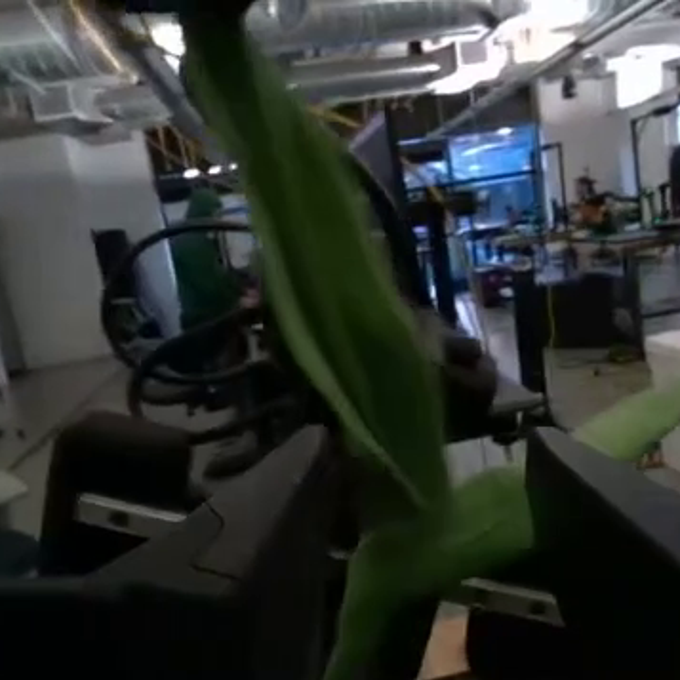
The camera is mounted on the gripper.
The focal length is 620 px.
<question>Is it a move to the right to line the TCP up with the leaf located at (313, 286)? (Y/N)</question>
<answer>N</answer>
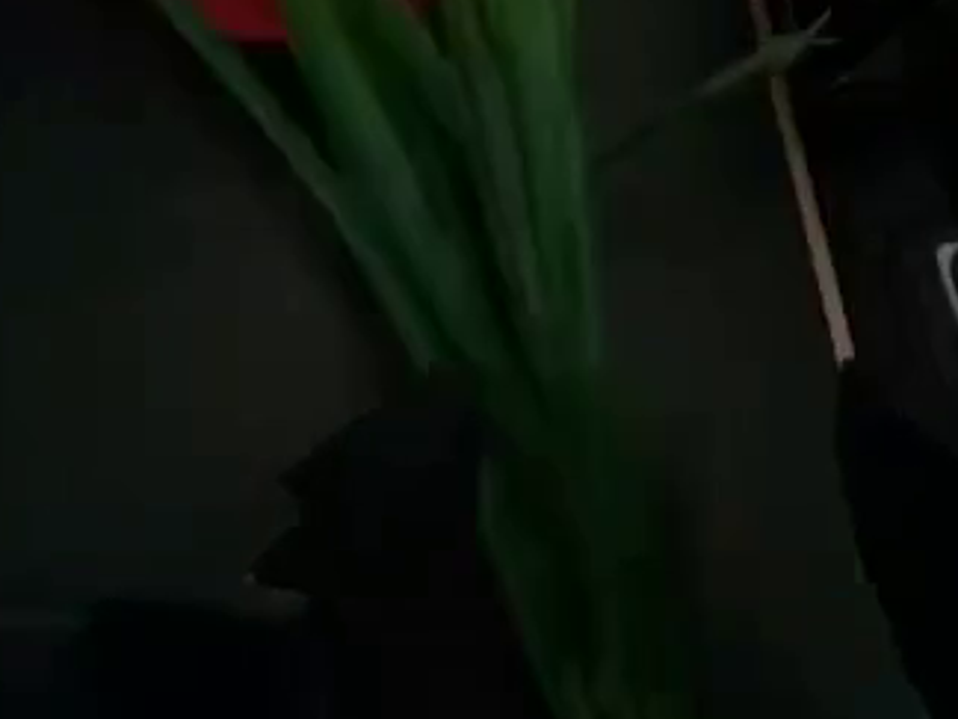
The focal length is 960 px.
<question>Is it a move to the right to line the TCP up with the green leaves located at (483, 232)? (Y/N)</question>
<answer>N</answer>
